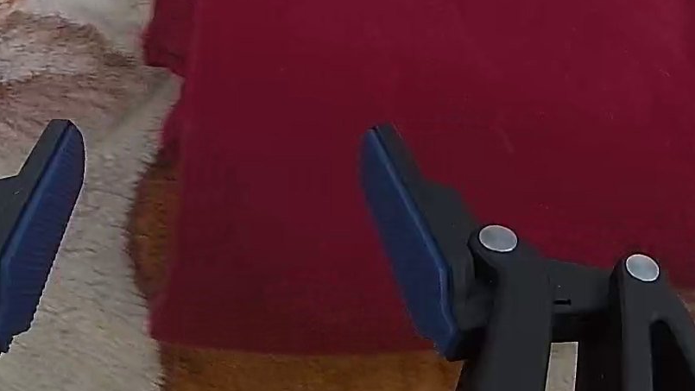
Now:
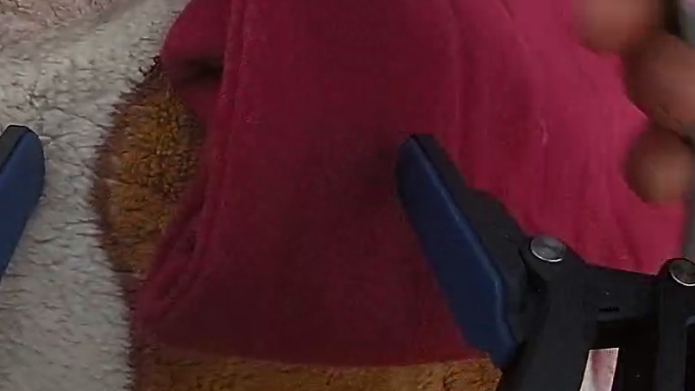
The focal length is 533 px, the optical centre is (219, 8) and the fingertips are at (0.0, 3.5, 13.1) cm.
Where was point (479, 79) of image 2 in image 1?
[439, 95]
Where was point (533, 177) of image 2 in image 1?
[500, 184]
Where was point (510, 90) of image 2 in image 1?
[472, 102]
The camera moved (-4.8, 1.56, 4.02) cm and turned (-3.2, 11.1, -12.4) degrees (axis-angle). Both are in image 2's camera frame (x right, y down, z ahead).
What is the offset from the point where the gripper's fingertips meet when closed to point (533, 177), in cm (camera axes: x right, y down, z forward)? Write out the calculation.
In image 1: (500, 184)
Lens distortion: too large to triangulate
Depth by eye ≈ 14.2 cm
Right of the camera ≈ 10.0 cm
Down from the camera ≈ 5.4 cm
From the fingertips = (right, down, depth) - fingertips = (10.0, 5.4, 14.2) - (0.0, 3.5, 13.1) = (10.0, 1.9, 1.1) cm
Is that point where the fingertips would close? no
